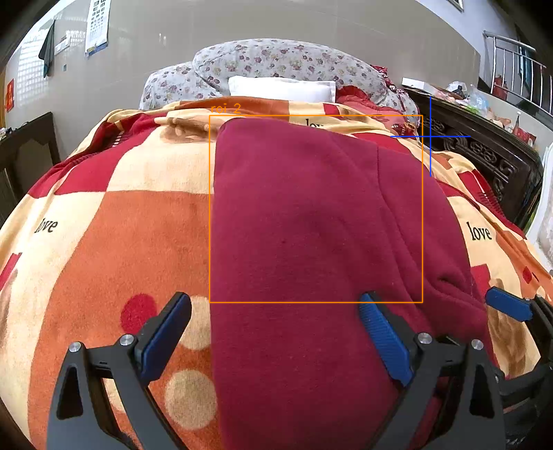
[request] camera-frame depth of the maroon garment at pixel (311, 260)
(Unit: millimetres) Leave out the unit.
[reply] 98
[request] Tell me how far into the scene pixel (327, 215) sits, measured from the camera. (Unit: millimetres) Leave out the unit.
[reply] 110
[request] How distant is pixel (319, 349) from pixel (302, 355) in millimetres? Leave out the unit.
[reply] 8
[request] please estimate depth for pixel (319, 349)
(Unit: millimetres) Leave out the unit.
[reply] 80
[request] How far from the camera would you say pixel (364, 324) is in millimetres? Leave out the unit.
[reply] 93
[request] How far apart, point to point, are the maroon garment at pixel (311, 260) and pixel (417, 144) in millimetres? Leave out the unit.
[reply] 885
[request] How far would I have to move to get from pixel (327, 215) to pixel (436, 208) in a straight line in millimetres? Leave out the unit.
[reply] 86
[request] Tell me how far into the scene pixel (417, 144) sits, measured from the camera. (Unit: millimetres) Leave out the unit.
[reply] 669
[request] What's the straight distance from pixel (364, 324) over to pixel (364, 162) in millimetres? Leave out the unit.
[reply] 116
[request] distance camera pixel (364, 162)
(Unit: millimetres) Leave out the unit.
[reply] 146
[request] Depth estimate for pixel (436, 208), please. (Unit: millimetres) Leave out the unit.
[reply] 117
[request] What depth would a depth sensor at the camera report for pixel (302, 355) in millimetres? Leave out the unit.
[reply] 78
